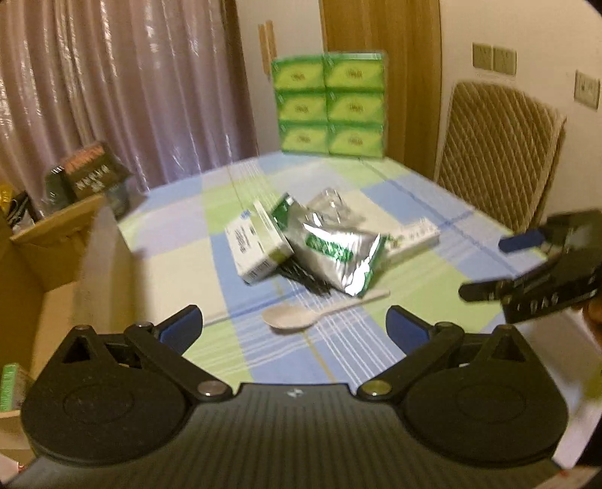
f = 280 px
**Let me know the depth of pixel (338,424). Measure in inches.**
Pixel (338,424) sits about 1.9 inches away.

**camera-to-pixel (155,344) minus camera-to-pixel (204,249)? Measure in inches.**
Looks like -13.6 inches.

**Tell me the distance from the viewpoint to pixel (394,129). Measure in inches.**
Roughly 33.4 inches from the viewpoint.

